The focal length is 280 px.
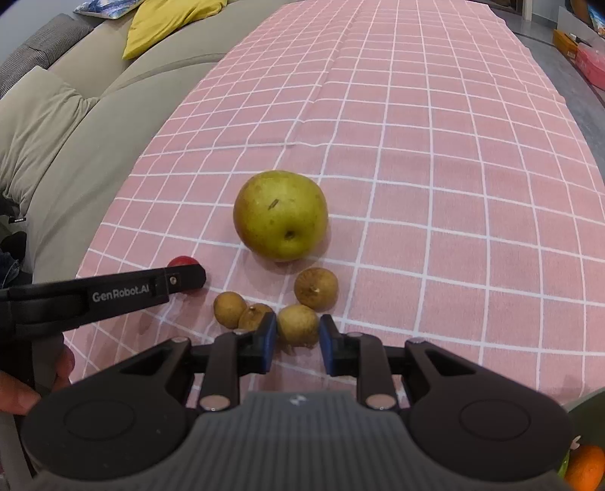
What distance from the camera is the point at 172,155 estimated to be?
0.328m

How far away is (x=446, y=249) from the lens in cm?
18.0

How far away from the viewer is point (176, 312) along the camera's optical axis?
0.216 meters

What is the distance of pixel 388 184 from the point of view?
21.7 centimetres

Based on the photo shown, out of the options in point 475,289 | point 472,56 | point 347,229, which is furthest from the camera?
point 472,56

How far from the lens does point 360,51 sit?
1.106 ft

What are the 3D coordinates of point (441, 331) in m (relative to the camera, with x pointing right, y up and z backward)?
(0.090, -0.049, -0.158)

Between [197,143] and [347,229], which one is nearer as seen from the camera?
[347,229]

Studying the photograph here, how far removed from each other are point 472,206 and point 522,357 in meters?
0.120

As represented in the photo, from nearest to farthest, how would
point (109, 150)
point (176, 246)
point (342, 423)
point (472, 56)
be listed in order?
1. point (342, 423)
2. point (176, 246)
3. point (472, 56)
4. point (109, 150)

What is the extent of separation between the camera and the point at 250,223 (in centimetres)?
17.0

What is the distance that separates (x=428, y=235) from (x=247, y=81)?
350mm

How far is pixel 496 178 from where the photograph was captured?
0.192m

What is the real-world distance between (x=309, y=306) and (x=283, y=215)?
5.8 cm

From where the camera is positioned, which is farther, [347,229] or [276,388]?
[347,229]

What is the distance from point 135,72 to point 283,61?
639 millimetres

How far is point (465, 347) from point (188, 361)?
0.514 ft

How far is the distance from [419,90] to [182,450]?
357 millimetres

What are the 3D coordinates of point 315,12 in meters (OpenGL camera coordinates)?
(0.040, 0.587, -0.500)

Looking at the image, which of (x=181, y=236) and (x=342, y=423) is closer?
(x=342, y=423)

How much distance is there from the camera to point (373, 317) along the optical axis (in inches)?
6.88

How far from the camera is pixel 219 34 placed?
587mm

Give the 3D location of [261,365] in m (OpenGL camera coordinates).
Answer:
(-0.013, -0.039, -0.093)
